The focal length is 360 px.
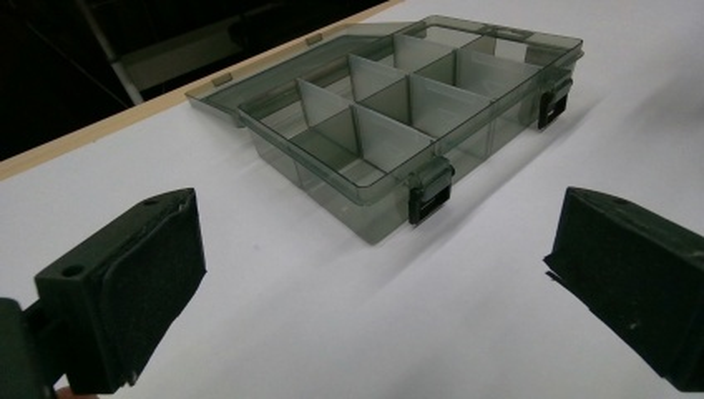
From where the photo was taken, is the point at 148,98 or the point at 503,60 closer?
the point at 503,60

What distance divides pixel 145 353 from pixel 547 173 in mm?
212

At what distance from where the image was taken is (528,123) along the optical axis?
0.238m

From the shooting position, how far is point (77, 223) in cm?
23.8

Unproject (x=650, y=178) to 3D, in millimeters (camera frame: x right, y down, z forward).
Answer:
(163, -11, 195)

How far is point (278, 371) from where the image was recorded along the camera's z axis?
0.147 m

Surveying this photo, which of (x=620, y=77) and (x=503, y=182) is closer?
(x=503, y=182)

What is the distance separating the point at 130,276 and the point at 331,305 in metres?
0.111

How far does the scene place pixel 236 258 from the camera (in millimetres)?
196

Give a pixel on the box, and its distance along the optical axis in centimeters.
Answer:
(399, 107), 24.2 centimeters

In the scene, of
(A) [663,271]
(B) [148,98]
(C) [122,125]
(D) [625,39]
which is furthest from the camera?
(B) [148,98]

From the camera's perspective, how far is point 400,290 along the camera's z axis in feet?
0.547

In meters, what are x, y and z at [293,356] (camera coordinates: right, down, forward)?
(-0.025, 0.066, 0.151)

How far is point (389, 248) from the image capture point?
18.6 cm

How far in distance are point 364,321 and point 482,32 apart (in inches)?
9.69

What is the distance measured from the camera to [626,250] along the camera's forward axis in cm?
6.7

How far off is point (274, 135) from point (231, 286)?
86 mm

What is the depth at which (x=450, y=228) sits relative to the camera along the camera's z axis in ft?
0.621
